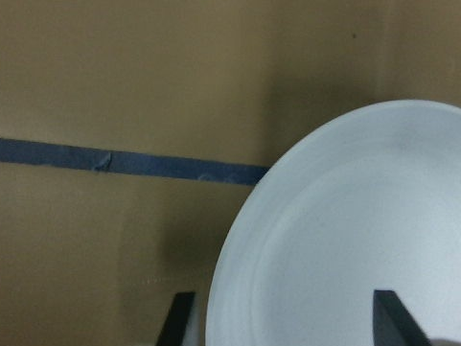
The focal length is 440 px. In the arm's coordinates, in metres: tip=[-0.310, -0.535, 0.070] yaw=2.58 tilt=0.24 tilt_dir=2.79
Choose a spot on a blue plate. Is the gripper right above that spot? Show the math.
Blue plate: at (255, 239)
Spot straight below the gripper: (249, 269)
Offset right in the picture ≈ 0.003 m
Offset up in the picture ≈ 0.015 m
Picture right, in the arm's axes = (cos(yaw), sin(yaw)) = (cos(2.58), sin(2.58)) = (-0.846, 0.533)
Picture up, in the arm's axes = (-sin(yaw), cos(yaw)) = (-0.533, -0.846)
Move = offset right * picture right + offset up * picture up = 0.003 * (-0.846, 0.533) + 0.015 * (-0.533, -0.846) = (-0.011, -0.011) m
Target = tip + move = (-0.310, -0.535) + (-0.011, -0.011) = (-0.321, -0.546) m
Length of the move = sqrt((-0.011)^2 + (-0.011)^2) = 0.016 m
Lined up (within 0.02 m)? 0.016 < 0.02, so yes
